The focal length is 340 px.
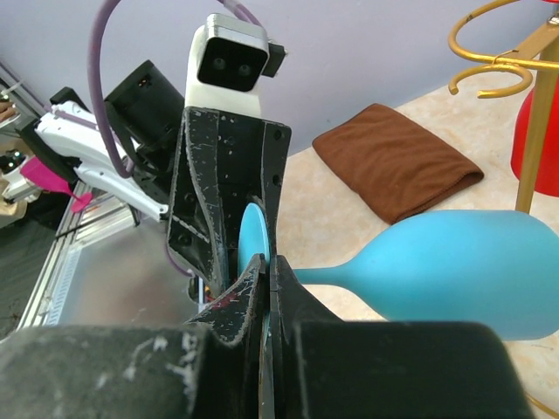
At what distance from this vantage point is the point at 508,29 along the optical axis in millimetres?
697

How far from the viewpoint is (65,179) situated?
521mm

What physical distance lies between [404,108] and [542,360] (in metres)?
0.50

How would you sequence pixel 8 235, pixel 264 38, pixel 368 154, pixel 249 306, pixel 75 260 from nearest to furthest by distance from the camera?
pixel 249 306
pixel 264 38
pixel 368 154
pixel 75 260
pixel 8 235

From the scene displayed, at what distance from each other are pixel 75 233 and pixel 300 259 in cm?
67.2

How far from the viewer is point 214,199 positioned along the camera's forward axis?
0.671 ft

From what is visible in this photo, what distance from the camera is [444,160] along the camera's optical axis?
55.2 cm

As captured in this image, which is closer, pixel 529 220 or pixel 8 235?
pixel 529 220

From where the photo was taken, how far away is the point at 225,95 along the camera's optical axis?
0.775 feet

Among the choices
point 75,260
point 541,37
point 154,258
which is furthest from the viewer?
point 75,260

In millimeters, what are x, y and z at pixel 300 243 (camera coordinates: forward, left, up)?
(585, -35, -52)

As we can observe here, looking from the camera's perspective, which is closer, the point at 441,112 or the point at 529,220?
the point at 529,220

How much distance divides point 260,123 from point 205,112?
3.7 centimetres

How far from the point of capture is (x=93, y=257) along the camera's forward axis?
31.51 inches

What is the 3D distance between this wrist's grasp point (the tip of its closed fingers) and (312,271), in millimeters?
37

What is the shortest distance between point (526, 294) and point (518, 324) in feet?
0.05

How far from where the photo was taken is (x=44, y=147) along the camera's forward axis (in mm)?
471

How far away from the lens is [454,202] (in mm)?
513

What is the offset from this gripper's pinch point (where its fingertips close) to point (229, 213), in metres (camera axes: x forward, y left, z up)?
(0.063, 0.027, 0.020)

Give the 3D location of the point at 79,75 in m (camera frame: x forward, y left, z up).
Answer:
(0.621, 0.366, 0.251)

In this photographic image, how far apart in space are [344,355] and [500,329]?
172mm

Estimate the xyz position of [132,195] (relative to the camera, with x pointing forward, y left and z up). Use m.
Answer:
(0.502, 0.217, 0.024)

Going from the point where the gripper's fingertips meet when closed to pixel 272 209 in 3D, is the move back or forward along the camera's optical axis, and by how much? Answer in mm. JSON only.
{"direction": "forward", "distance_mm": 73}

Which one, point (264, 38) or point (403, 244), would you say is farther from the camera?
point (264, 38)

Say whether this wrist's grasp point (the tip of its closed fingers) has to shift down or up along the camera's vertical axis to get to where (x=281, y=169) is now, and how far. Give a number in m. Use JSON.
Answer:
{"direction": "up", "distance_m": 0.050}

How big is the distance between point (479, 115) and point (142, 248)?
71.5 cm

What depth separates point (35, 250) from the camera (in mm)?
2537
